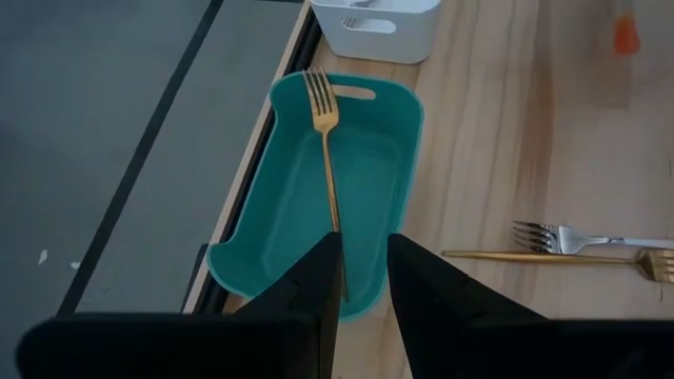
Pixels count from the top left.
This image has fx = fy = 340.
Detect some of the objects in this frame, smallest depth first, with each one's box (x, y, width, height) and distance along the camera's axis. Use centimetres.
1. silver fork: [513, 221, 161, 34], 30.3 cm
2. gold fork: [302, 67, 47, 235], 31.5 cm
3. white plastic basket: [311, 0, 129, 64], 34.6 cm
4. teal plastic tray: [207, 73, 216, 247], 35.9 cm

